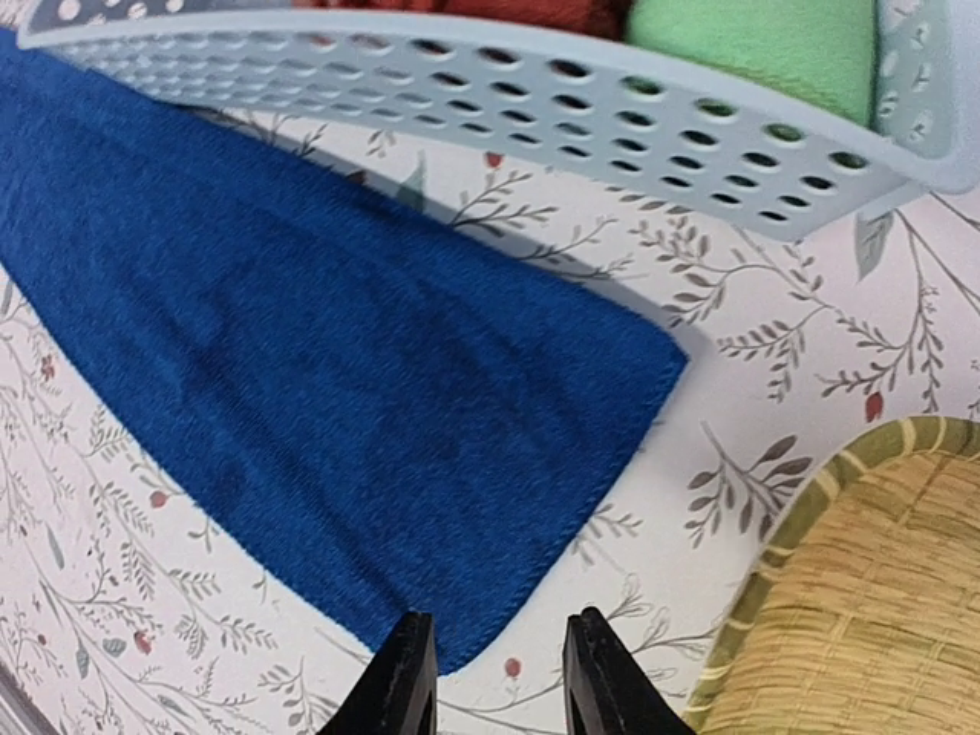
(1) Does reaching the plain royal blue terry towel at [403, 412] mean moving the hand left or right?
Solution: left
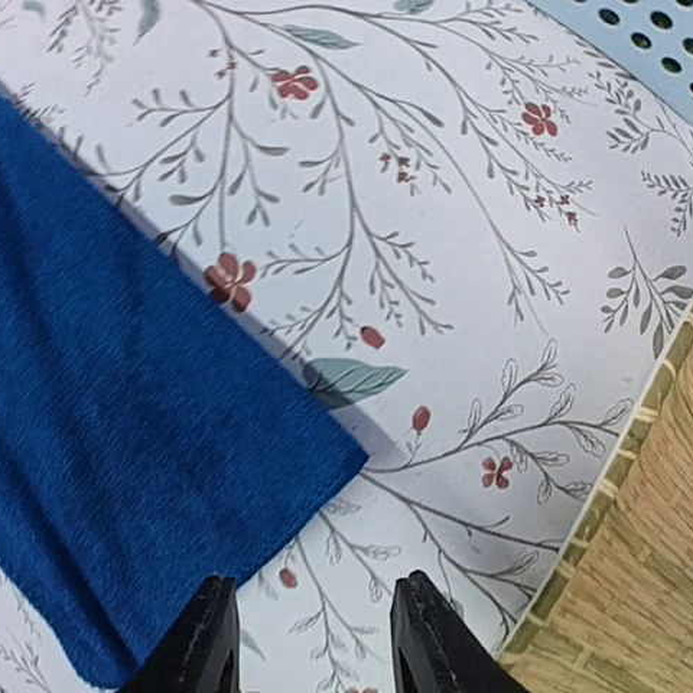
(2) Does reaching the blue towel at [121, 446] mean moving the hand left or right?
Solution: left
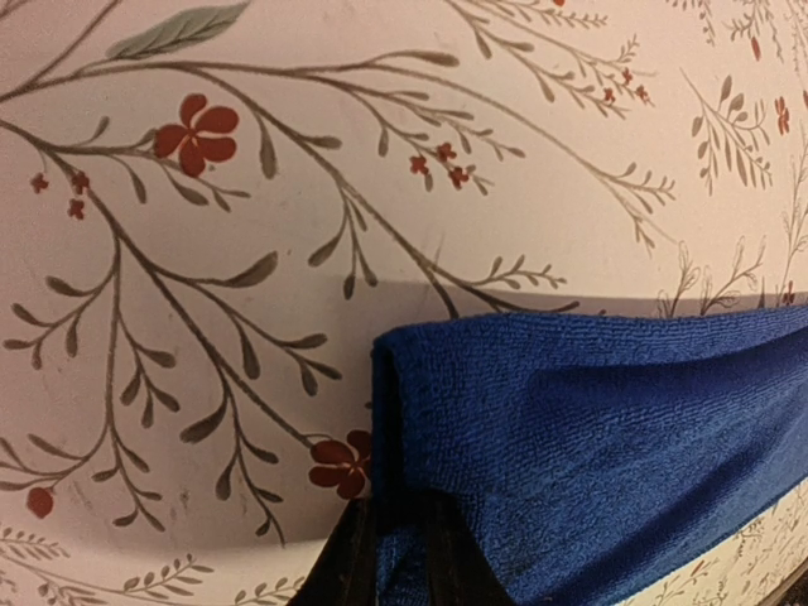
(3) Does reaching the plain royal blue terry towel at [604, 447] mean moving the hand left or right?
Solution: right
